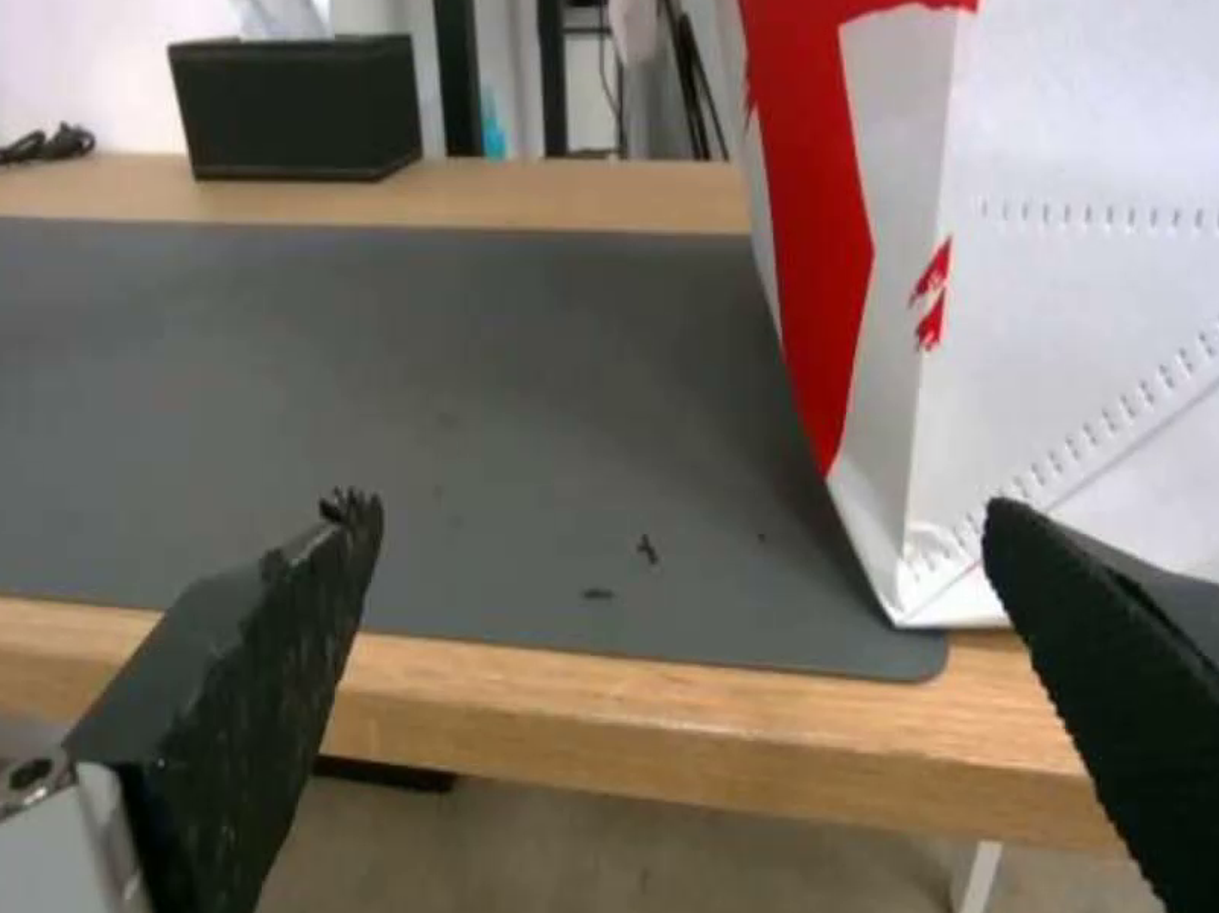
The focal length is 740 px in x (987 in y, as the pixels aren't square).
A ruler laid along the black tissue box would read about 230 mm.
